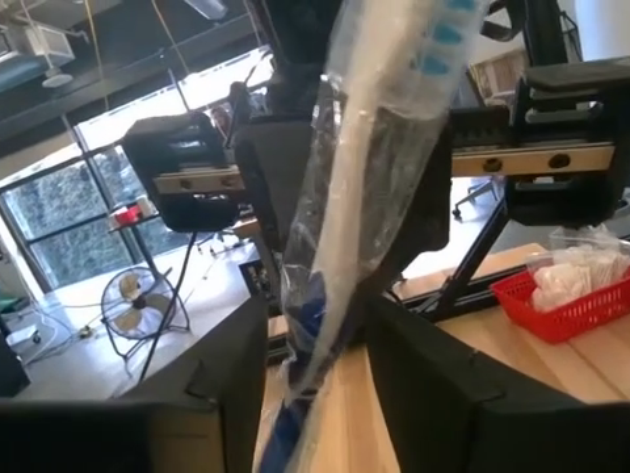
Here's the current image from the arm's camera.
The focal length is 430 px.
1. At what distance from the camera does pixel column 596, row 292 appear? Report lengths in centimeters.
About 55.7 centimeters.
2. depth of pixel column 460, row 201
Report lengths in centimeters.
Its depth is about 339.2 centimeters.
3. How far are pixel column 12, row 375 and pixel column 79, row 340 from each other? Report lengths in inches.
~27.0 inches
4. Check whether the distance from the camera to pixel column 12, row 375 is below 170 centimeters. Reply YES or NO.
NO
